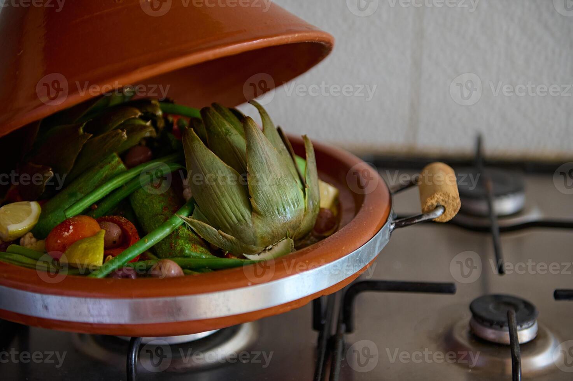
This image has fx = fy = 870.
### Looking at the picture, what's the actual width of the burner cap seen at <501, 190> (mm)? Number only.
60

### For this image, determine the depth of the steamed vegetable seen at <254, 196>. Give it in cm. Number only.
55.4

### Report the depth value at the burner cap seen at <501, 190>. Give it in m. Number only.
0.781

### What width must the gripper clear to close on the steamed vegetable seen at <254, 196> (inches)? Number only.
3.7

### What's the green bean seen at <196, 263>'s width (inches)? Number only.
0.3

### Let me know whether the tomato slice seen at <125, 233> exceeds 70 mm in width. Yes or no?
No.

